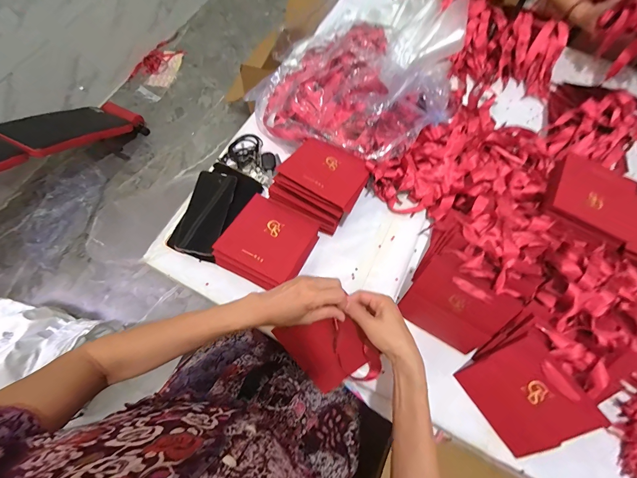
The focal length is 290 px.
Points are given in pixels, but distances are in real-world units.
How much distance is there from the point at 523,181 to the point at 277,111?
51.8cm

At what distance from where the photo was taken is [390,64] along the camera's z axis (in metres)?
0.59

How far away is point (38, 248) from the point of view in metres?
1.41

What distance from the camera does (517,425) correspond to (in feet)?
1.42

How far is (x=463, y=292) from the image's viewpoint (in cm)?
43.6

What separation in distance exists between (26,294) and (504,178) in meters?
1.86

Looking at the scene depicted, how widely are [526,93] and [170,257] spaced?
888mm

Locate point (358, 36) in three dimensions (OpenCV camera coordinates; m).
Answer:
(0.083, -0.426, 0.603)

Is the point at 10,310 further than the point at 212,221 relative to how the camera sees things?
Yes

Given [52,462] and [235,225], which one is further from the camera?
[235,225]

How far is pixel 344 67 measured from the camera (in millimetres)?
560

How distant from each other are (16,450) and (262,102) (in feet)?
1.99

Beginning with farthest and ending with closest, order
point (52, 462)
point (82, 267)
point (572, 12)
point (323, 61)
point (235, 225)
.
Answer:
point (82, 267) → point (572, 12) → point (323, 61) → point (235, 225) → point (52, 462)

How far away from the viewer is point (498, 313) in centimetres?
42.8

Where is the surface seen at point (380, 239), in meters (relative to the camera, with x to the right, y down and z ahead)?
(0.122, 0.002, 0.567)

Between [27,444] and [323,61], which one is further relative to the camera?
[323,61]

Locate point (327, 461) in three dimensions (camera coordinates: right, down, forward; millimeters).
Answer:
(13, 338, 435)

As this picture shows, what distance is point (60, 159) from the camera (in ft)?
4.76

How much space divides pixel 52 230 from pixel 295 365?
154.2cm

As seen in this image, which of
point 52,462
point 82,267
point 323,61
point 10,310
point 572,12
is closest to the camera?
point 52,462

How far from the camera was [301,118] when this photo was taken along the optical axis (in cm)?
59.2

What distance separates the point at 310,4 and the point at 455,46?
1.28 meters

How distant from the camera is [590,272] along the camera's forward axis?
0.46m
